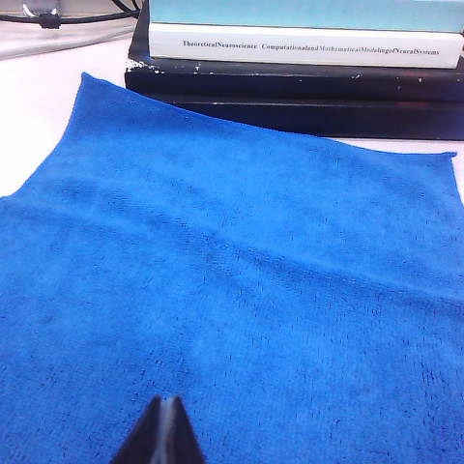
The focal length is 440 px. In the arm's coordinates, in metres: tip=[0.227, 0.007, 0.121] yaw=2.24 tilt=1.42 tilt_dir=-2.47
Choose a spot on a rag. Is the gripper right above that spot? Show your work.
Rag: pixel (221, 291)
Going straight down, the gripper lands: below the picture
Error right in the picture ≈ 0.014 m
Error up in the picture ≈ 0.120 m
Picture right, in the arm's axes = (cos(yaw), sin(yaw)) = (cos(2.24), sin(2.24)) = (-0.620, 0.784)
Picture up, in the arm's axes = (-sin(yaw), cos(yaw)) = (-0.784, -0.620)
Move = error right × picture right + error up × picture up = 0.014 × (-0.620, 0.784) + 0.120 × (-0.784, -0.620) = (-0.103, -0.063) m
Goal = tip + move = (0.227, 0.007) + (-0.103, -0.063) = (0.124, -0.056) m
Distance to move = √((-0.103)² + (-0.063)²) = 0.121 m
Lined up (within 0.02 m)? 0.121 ≥ 0.02, so no
